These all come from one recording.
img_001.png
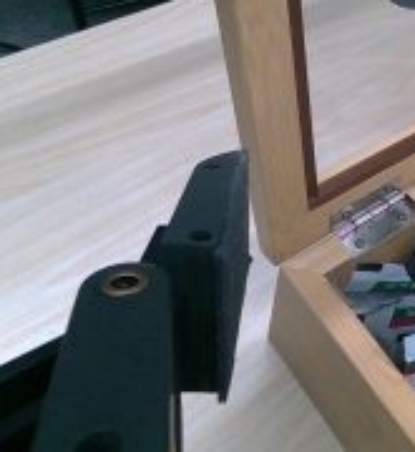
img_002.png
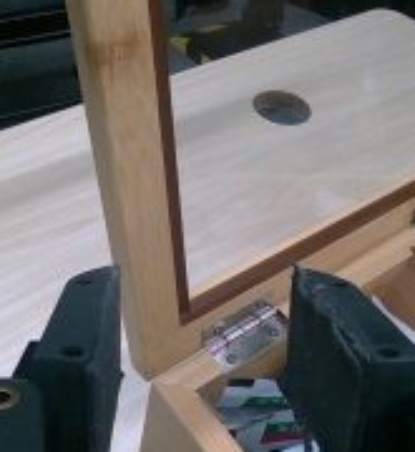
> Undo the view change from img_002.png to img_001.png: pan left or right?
right
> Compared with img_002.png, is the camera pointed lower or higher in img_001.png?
lower
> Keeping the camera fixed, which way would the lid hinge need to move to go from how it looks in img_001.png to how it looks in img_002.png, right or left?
left
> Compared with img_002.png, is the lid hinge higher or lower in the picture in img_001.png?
higher
